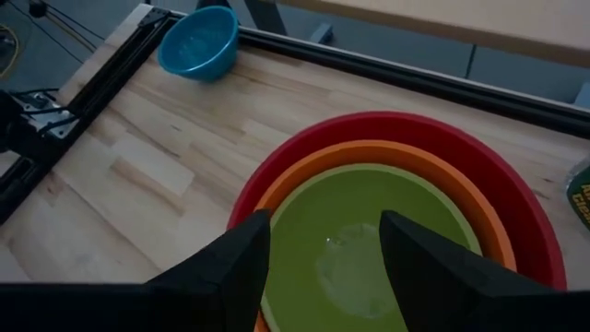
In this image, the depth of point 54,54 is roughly 254 centimeters.
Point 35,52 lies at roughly 267 centimeters from the camera.
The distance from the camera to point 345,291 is 29 centimeters.
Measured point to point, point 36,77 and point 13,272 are 277 centimeters apart.
